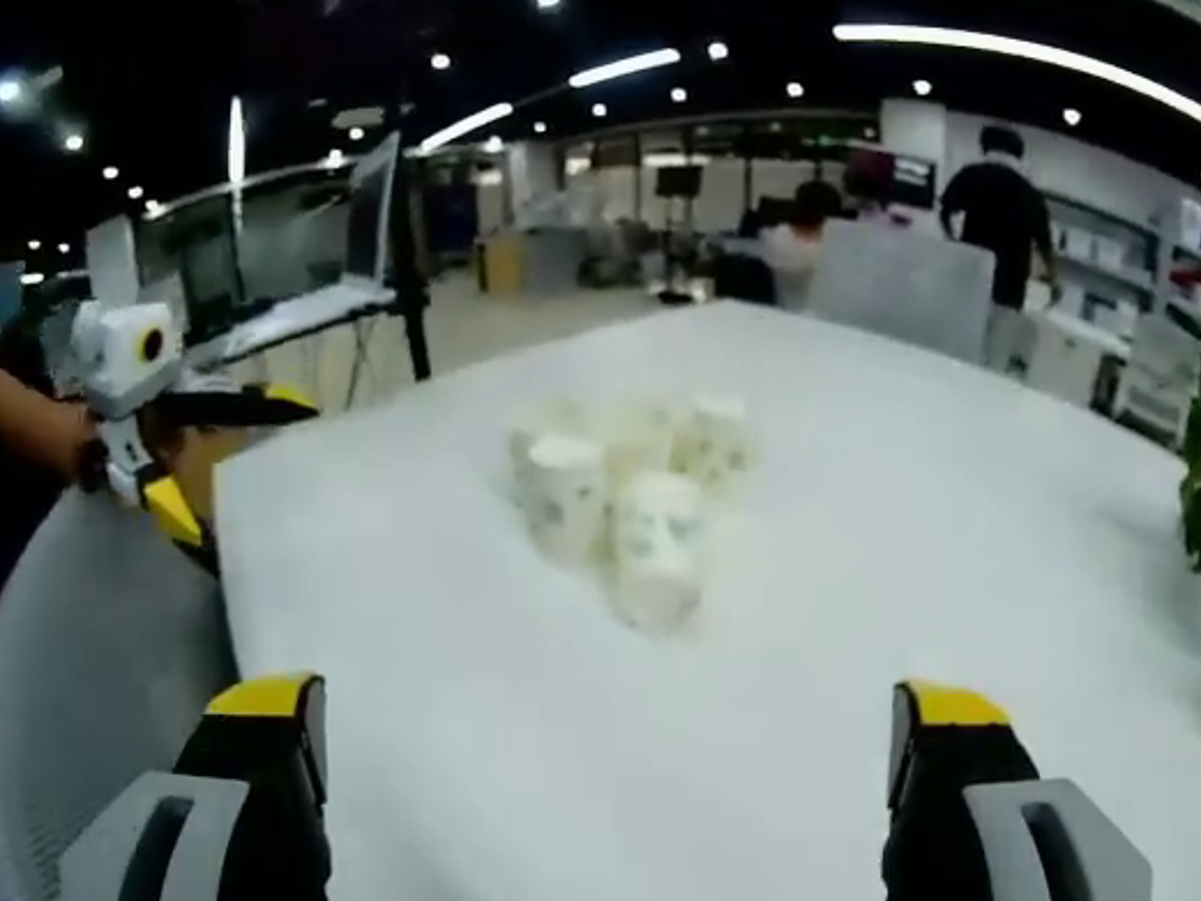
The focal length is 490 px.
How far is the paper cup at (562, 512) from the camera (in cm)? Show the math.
Real span ≈ 9.3 cm
Endpoints: (562, 436), (562, 563)
Span in the image = 563 − 436 = 127 px
Depth = focal length × real span ÷ span in the image = 490 × 9.3 ÷ 127 = 35.9 cm
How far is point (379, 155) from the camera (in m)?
0.589
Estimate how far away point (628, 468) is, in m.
0.363
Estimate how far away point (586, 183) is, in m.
4.669
